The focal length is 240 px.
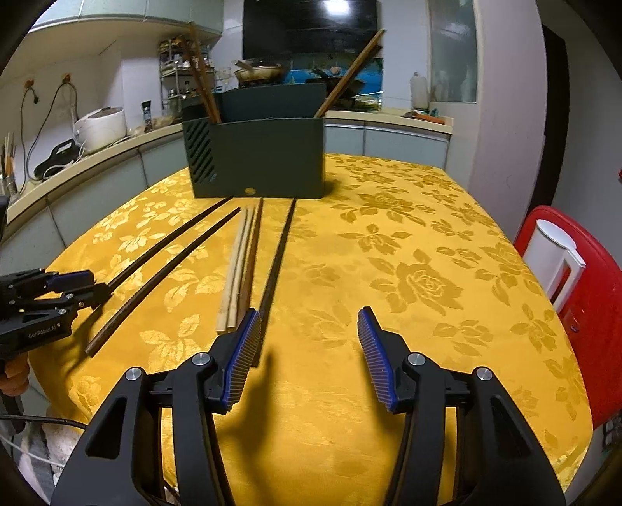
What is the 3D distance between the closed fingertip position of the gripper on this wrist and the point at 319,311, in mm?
40

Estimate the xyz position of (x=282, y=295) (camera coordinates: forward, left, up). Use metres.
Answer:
(0.181, 0.020, -0.030)

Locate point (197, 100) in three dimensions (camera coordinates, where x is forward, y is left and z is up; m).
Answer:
(0.257, 0.156, 0.217)

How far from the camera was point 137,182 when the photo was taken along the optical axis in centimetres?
71.7

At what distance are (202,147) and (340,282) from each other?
278mm

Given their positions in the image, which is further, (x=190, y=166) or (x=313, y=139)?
(x=190, y=166)

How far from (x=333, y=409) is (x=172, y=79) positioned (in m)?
1.71

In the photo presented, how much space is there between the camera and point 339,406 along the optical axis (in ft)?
0.36

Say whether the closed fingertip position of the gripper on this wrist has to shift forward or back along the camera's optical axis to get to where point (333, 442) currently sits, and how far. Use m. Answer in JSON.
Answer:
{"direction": "back", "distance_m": 0.036}

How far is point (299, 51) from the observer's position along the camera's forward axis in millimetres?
1048

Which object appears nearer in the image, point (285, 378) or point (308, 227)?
point (285, 378)

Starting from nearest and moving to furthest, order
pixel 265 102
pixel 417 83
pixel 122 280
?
pixel 122 280
pixel 265 102
pixel 417 83

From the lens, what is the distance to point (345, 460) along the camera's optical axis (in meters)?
0.09

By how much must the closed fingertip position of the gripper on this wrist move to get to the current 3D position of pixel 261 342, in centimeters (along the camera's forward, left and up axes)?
(1.7, 3.2, -1.9)

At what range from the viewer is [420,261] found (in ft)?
0.70

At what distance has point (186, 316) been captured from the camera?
160 millimetres

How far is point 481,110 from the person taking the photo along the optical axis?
0.52 metres

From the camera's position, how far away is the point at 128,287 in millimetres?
181

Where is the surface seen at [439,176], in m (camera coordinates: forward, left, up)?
(0.465, -0.297, 0.178)

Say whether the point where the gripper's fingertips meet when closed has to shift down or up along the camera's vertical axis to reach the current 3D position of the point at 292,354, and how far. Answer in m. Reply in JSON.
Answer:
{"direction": "down", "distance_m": 0.024}

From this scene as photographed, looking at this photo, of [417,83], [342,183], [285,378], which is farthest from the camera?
[417,83]

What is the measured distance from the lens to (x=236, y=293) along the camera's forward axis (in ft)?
0.58

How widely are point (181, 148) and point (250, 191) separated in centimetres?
87.9

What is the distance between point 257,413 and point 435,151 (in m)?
1.11

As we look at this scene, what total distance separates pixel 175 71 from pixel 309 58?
838 mm

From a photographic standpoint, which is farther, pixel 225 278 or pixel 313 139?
pixel 313 139

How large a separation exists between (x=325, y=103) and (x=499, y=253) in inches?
11.15
